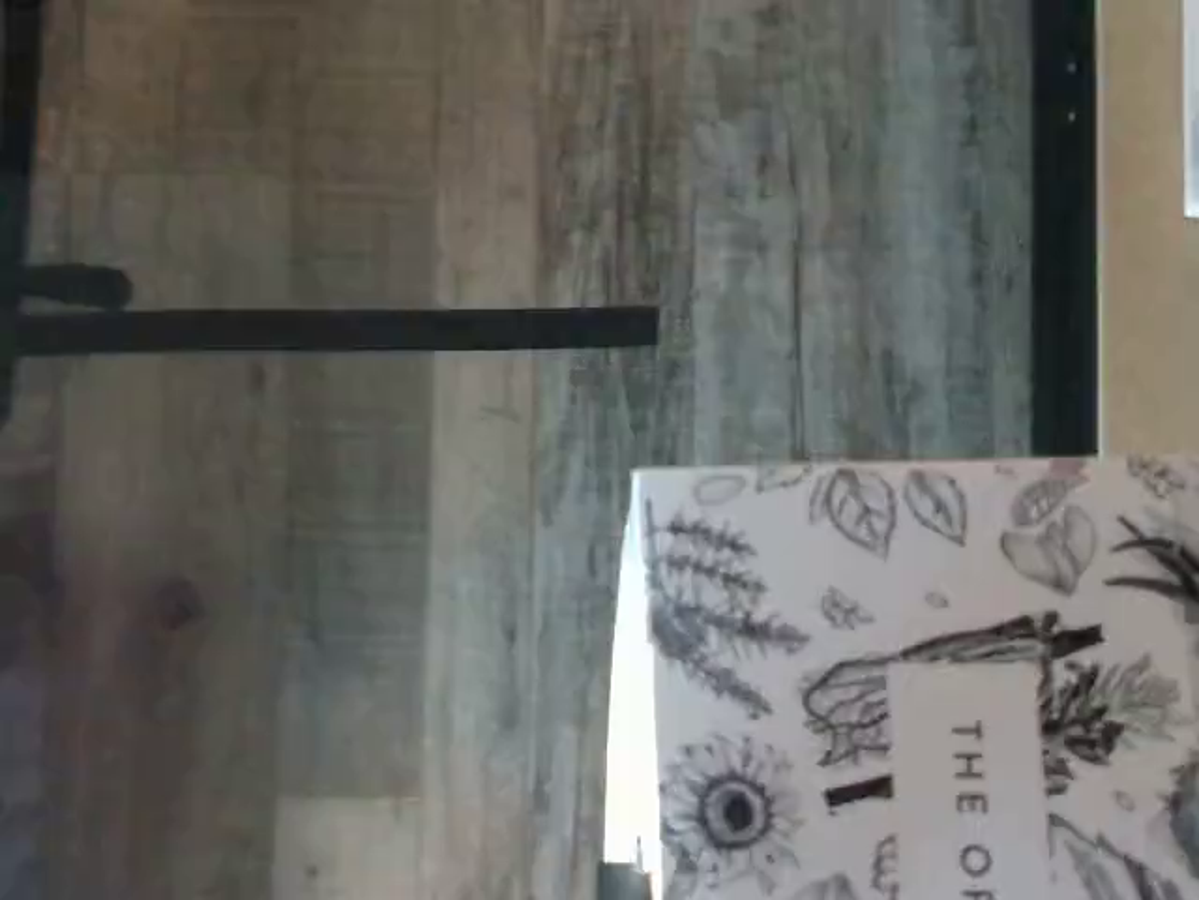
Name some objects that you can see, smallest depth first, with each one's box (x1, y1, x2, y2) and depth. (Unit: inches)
1. black strip: [1029, 0, 1100, 456]; 19.1 in
2. black strip: [15, 308, 658, 356]; 20.2 in

